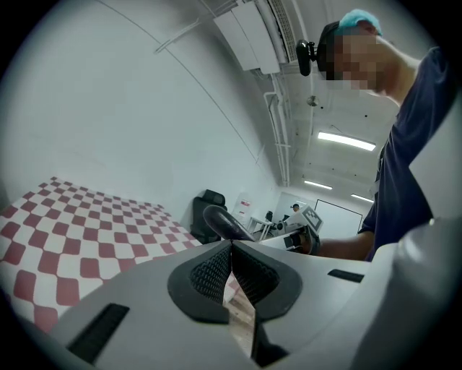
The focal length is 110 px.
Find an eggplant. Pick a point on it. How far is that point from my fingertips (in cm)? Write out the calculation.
Where the fingertips would meet: pixel (238, 235), depth ~ 11.0 cm
Eggplant: pixel (224, 221), depth ~ 18.3 cm
Ahead = object depth - fingertip depth = 18.3 - 11.0 = 7.3 cm
Right of the fingertips ~ -1.9 cm
Down from the fingertips ~ 1.0 cm
Straight-line distance = sqrt(ahead**2 + right**2 + down**2) = sqrt(7.3**2 + (-1.9)**2 + 1.0**2) = 7.6 cm
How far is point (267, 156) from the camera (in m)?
3.022
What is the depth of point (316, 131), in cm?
239.2
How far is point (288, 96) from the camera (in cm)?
156.9
